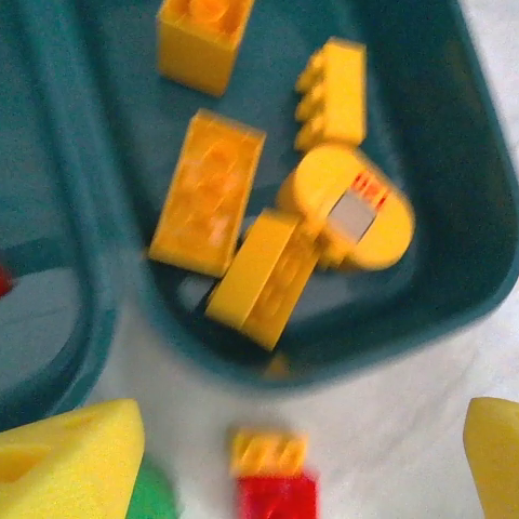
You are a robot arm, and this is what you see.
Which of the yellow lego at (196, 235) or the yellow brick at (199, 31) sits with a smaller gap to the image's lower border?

the yellow lego

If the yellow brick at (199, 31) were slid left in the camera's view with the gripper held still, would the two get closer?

no

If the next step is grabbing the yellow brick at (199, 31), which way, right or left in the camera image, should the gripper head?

left

